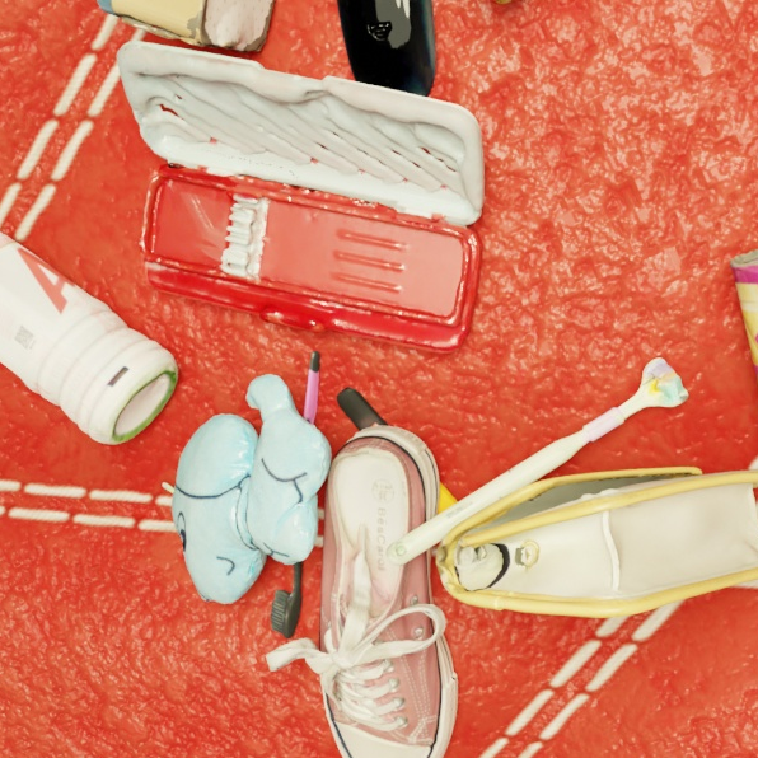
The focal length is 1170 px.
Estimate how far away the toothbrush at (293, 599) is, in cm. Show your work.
Edge pixels: (320, 362), (282, 636)
Actual size across the line of sight ≈ 17.1 cm
Size in the image = sqrt((320 - 282)^2 + (636 - 362)^2) = 277 px
Depth = focal length * actual size / size in the image = 1170 * 17.1 / 277 = 72.2 cm
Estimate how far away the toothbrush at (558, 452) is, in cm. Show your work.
Edge pixels: (394, 562), (678, 374)
Actual size across the line of sight ≈ 18.6 cm
Size in the image = sqrt((678 - 394)^2 + (562 - 374)^2) = 341 px
Depth = focal length * actual size / size in the image = 1170 * 18.6 / 341 = 63.8 cm
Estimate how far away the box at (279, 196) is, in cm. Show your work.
Edge pixels: (124, 92), (485, 166)
Actual size across the line of sight ≈ 20.2 cm
Size in the image = sqrt((485 - 124)^2 + (166 - 92)^2) = 369 px
Depth = focal length * actual size / size in the image = 1170 * 20.2 / 369 = 64.0 cm
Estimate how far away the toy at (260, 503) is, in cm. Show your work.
Edge pixels: (252, 380), (250, 586)
Actual size across the line of sight ≈ 12.1 cm
Size in the image = sqrt((252 - 250)^2 + (586 - 380)^2) = 206 px
Depth = focal length * actual size / size in the image = 1170 * 12.1 / 206 = 68.7 cm
